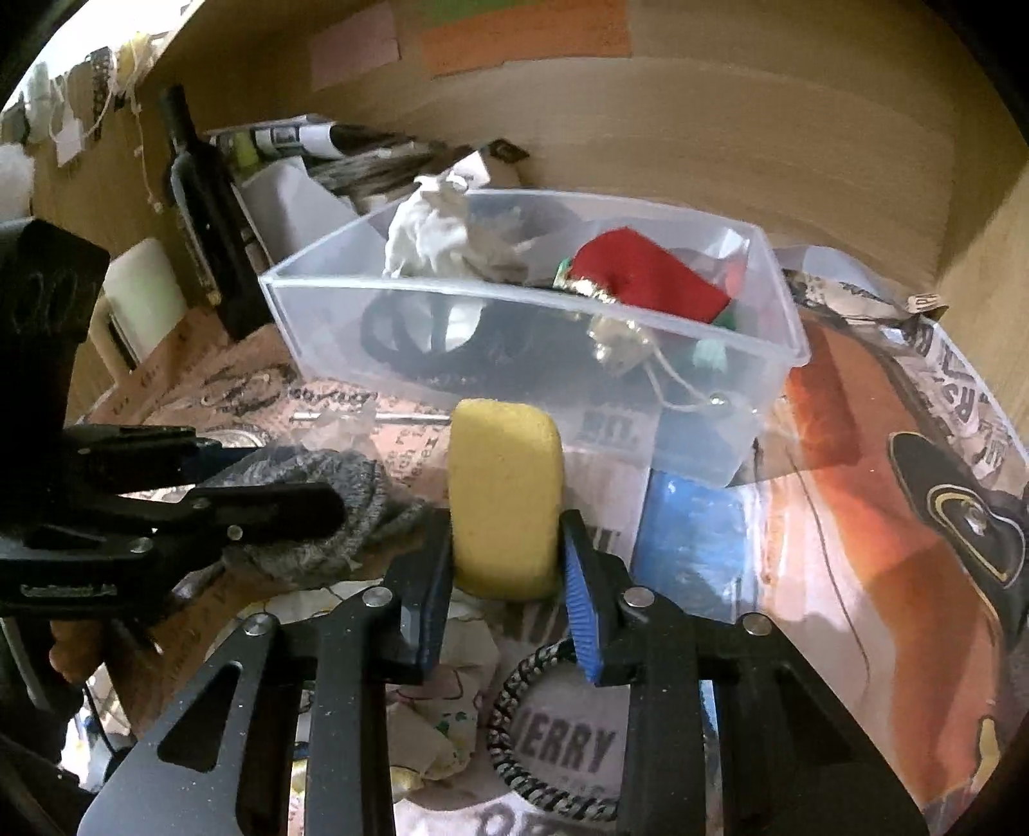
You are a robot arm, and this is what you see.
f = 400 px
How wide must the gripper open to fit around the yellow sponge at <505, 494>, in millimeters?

About 32 mm.

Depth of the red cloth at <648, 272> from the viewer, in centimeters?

About 18.8 cm.

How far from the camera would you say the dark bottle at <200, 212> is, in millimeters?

About 240 mm.

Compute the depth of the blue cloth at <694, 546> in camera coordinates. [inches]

About 5.1 in.

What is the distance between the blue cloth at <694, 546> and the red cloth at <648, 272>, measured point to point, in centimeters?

About 13.8 cm.

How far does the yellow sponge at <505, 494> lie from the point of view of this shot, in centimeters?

About 10.8 cm.

